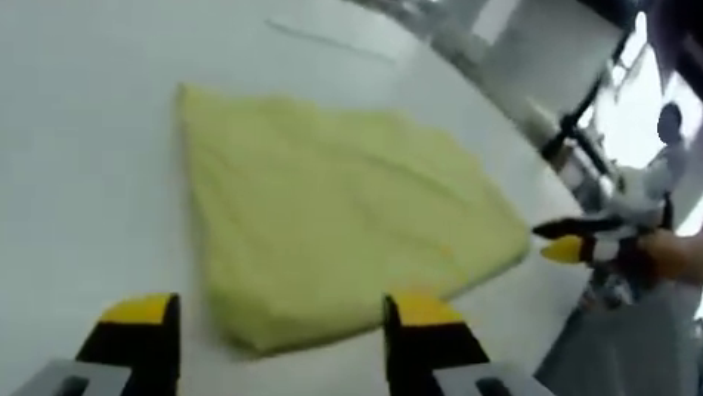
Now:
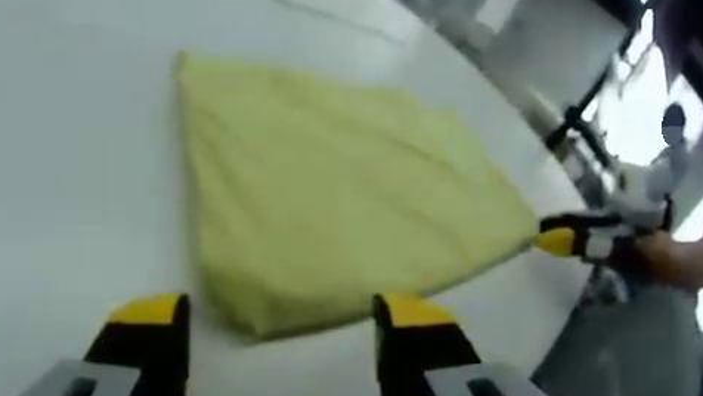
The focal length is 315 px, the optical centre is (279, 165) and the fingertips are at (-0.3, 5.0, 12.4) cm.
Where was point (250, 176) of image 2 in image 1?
[251, 204]
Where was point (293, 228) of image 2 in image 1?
[292, 252]
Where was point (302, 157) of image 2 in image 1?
[300, 184]
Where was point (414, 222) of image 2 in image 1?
[408, 241]
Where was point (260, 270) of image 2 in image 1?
[261, 292]
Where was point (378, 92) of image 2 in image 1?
[375, 114]
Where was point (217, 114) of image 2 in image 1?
[219, 146]
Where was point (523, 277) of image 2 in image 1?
[519, 286]
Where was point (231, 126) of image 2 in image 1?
[232, 156]
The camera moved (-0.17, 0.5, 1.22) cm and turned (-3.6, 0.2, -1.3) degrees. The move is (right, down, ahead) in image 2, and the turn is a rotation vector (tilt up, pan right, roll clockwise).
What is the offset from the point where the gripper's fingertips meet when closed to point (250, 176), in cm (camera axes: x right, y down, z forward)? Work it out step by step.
Same point in image 1: (251, 204)
Lens distortion: small
Without the rotation = (251, 204) rotated by (3.6, -0.2, 1.3) degrees = (249, 183)
Shift in y = 183 − 176 = 7 px, too small to triangulate
Depth by eye ≈ 17.8 cm
Right of the camera = (x − centre x) × depth / focal length = (250 − 279) × 17.8 / 315 = -1.6 cm
Down from the camera = (y − centre y) × depth / focal length = (176 − 165) × 17.8 / 315 = 0.6 cm
From the fingertips = (right, down, depth) − fingertips = (-1.6, 0.6, 17.8) − (-0.3, 5.0, 12.4) = (-1.3, -4.4, 5.4) cm
If I closed now, would that point be between the fingertips? no
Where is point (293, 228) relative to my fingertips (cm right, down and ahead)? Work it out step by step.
Same point in image 1: (292, 252)
Lens distortion: small
Without the rotation = (292, 252) rotated by (3.6, -0.2, 1.3) degrees = (289, 231)
Shift in x = 289 − 293 = -4 px, too small to triangulate
Depth by eye ≈ 16.6 cm
Right of the camera = (x − centre x) × depth / focal length = (293 − 279) × 16.6 / 315 = 0.7 cm
Down from the camera = (y − centre y) × depth / focal length = (228 − 165) × 16.6 / 315 = 3.3 cm
From the fingertips = (right, down, depth) − fingertips = (0.7, 3.3, 16.6) − (-0.3, 5.0, 12.4) = (1.0, -1.7, 4.2) cm
If I closed now, would that point be between the fingertips? no
